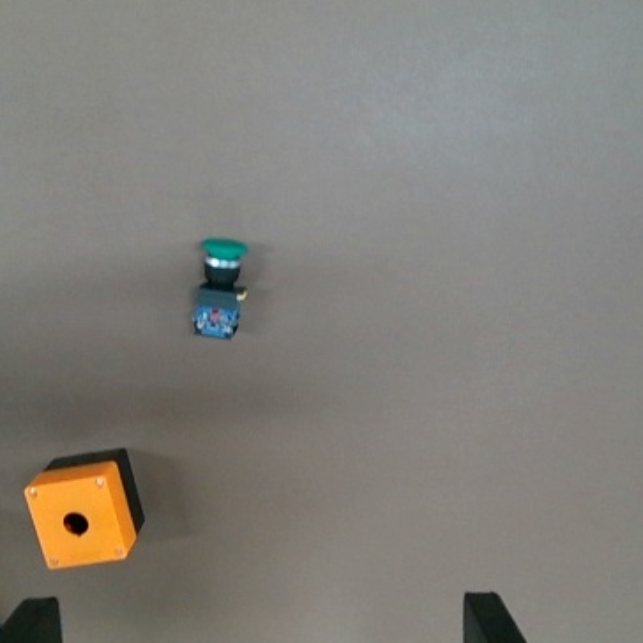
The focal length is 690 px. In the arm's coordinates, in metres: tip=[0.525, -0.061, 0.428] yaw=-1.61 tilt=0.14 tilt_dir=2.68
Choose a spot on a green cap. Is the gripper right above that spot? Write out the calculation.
Green cap: at (219, 248)
Where the gripper would land: (319, 303)
Error right in the picture: about -0.079 m
Error up in the picture: about 0.050 m
Picture right, in the arm's axes = (cos(yaw), sin(yaw)) = (cos(-1.61), sin(-1.61)) = (-0.039, -0.999)
Picture up, in the arm's axes = (-sin(yaw), cos(yaw)) = (0.999, -0.039)
Move = error right * picture right + error up * picture up = -0.079 * (-0.039, -0.999) + 0.050 * (0.999, -0.039) = (0.053, 0.077) m
New position = tip + move = (0.525, -0.061) + (0.053, 0.077) = (0.578, 0.016) m
Length of the move = sqrt(0.053^2 + 0.077^2) = 0.093 m
Lined up (within 0.02 m)? 0.093 >= 0.02, so no
